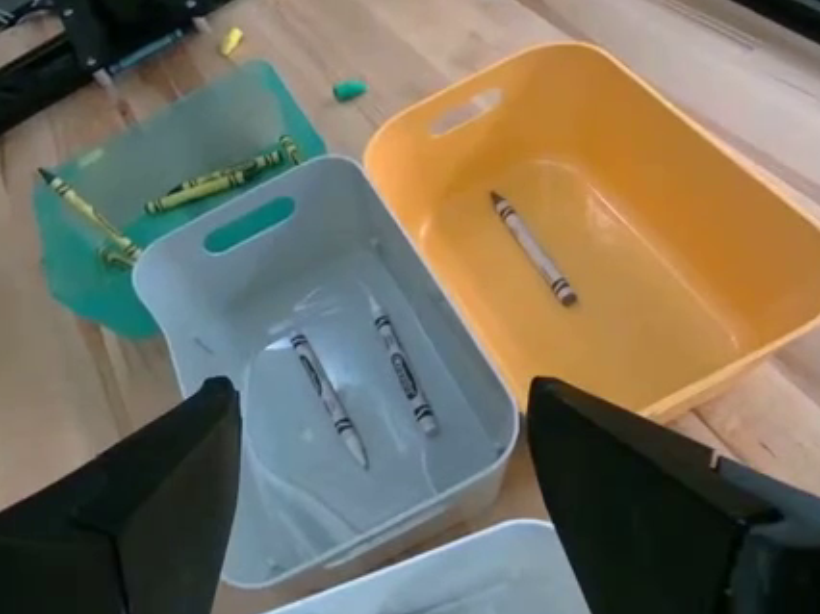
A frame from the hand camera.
Increasing the gripper's distance from the grey-white crayon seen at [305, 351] requires a lateral move to the right.
the location of the orange tray seen at [705, 270] relative to the grey-white crayon seen at [305, 351], in camera left/right, up/down, forward/back: 8 in to the right, 2 in up and 2 in back
